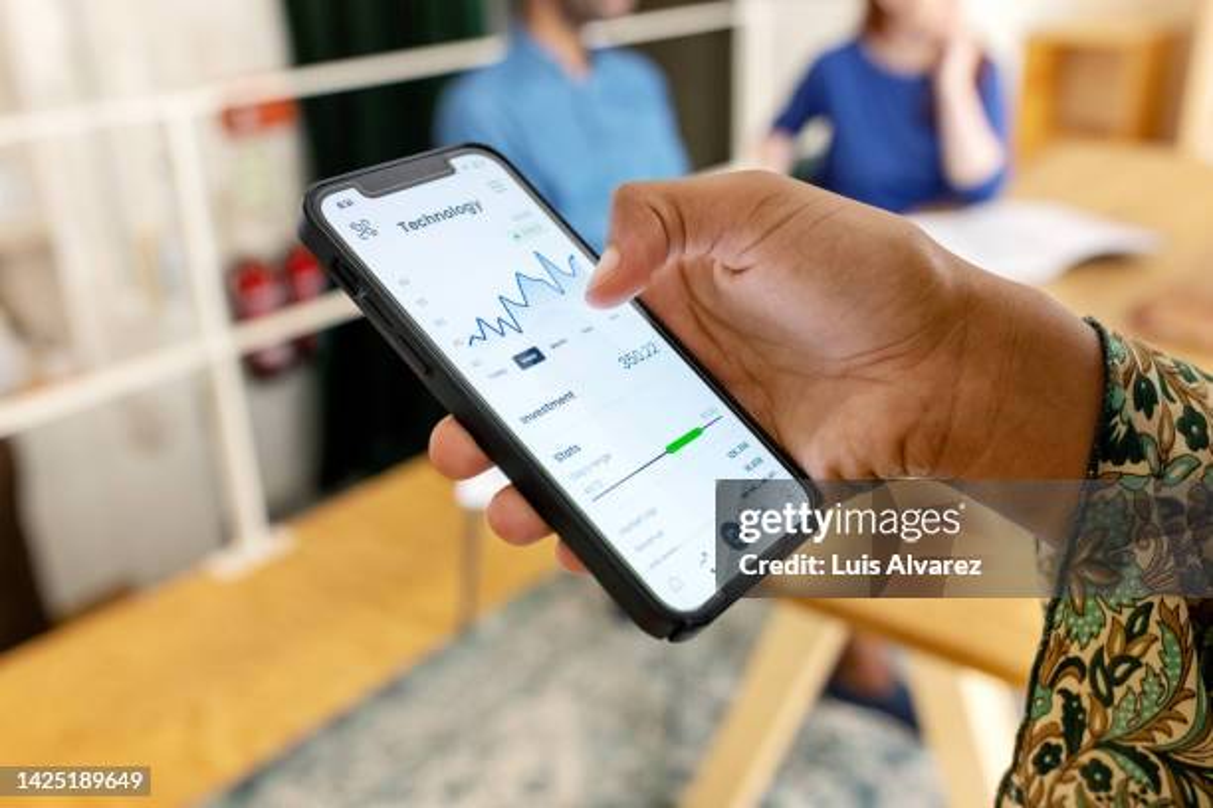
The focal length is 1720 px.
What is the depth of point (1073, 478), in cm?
40.6
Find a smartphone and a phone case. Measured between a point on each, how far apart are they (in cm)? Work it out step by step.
Smartphone: at (550, 371), depth ≈ 41.5 cm
Phone case: at (482, 414), depth ≈ 40.1 cm
Offset in the image plane ≈ 1.9 cm
Depth offset = 41.5 − 40.1 = 1.4 cm
Distance = √(offset in the image plane² + depth offset²) = √(1.9² + 1.4²) = 2.4 cm
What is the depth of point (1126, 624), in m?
0.38
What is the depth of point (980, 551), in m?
0.41
